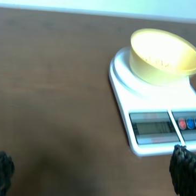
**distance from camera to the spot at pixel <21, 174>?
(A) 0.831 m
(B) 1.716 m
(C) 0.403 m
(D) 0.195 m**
(D) 0.195 m

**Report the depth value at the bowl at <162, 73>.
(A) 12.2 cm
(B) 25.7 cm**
(B) 25.7 cm

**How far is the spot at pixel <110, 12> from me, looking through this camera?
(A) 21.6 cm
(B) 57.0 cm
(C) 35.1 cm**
(B) 57.0 cm

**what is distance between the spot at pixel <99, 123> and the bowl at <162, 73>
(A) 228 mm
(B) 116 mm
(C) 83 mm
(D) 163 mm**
(B) 116 mm

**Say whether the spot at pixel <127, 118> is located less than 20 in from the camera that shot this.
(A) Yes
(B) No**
(A) Yes

